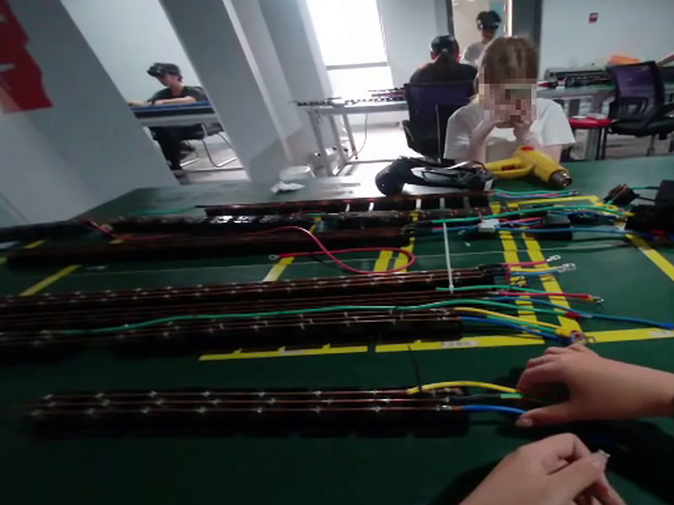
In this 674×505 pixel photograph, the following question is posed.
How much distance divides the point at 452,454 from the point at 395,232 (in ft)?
1.649

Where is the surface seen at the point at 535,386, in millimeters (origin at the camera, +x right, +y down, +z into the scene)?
(168, 154, 316)

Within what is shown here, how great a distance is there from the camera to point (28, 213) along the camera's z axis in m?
1.341

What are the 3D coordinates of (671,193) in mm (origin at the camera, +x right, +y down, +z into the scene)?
(649, -162, 681)

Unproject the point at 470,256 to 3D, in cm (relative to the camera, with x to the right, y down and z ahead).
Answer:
(22.0, 0.7, 65.5)

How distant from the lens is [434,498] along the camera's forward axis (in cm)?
28.2

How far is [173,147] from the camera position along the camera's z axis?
15.106ft

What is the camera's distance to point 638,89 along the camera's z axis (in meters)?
2.262

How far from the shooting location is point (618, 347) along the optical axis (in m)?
0.378

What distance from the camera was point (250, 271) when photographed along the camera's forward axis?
714mm

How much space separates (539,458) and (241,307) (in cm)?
41.5

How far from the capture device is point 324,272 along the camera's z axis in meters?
0.664

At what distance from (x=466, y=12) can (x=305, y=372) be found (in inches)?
309.31

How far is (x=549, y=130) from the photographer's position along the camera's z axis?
1.239 meters

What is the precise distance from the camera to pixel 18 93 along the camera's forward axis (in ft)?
4.851
